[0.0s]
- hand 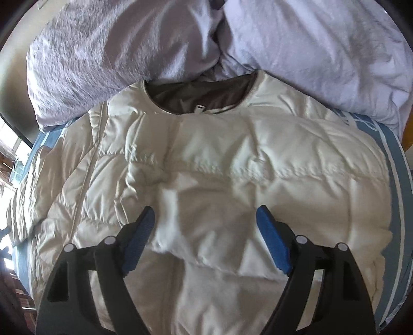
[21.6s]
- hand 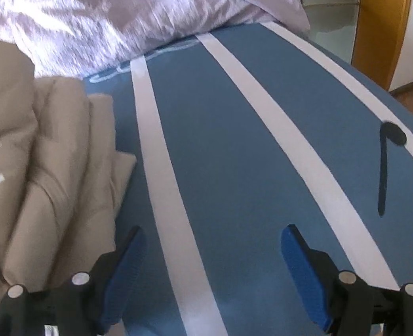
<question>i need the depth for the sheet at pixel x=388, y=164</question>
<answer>7.0 inches, roughly.</answer>
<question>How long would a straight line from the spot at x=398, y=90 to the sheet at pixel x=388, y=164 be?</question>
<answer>51.9 inches</answer>
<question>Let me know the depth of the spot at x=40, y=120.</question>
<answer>5.7 inches.</answer>
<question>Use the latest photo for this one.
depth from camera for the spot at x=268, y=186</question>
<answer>I'd say 7.6 inches.</answer>
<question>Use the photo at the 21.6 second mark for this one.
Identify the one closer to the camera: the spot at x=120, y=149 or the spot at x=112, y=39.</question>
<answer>Going with the spot at x=120, y=149.</answer>
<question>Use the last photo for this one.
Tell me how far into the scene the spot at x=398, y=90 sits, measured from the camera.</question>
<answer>It's about 39.8 inches away.</answer>
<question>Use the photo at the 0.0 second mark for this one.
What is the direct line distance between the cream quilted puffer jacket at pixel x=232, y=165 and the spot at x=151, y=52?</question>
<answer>Just about 9.0 inches.</answer>
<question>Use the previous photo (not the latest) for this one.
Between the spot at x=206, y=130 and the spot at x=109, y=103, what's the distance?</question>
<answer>Around 7.8 inches.</answer>
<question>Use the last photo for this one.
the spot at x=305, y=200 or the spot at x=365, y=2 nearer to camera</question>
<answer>Pretty sure it's the spot at x=305, y=200.</answer>
